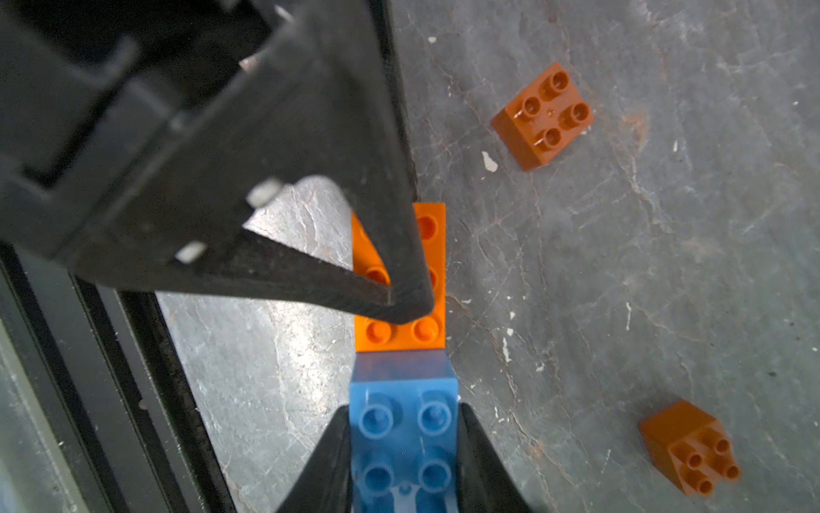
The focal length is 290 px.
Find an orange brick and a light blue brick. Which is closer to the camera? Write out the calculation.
Orange brick: at (548, 114), depth ≈ 13.4 cm
Light blue brick: at (402, 383), depth ≈ 8.2 cm
Depths: 8.2 < 13.4
Closer to the camera: light blue brick
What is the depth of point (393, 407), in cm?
8.2
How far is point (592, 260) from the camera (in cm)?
16.2
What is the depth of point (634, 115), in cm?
15.5
